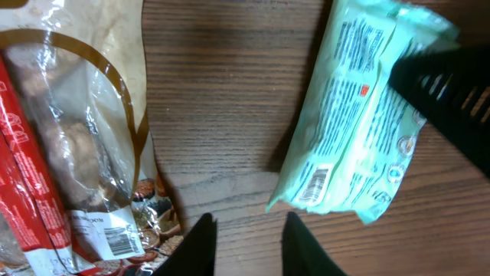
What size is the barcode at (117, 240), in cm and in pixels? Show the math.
Real size ≈ 1.5 cm
Opposite edges: (108, 242), (133, 237)
Apparent size = √((133 - 108)² + (242 - 237)²) = 25 px
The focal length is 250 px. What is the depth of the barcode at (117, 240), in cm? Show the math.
Distance from the camera = focal length · real size / apparent size = 250 · 1.5 / 25 = 15.0 cm
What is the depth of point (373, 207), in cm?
14.2
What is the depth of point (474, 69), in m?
0.102
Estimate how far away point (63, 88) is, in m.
0.118
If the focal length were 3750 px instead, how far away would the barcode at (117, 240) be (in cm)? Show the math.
Distance from the camera = focal length · real size / apparent size = 3750 · 1.5 / 25 = 225.0 cm
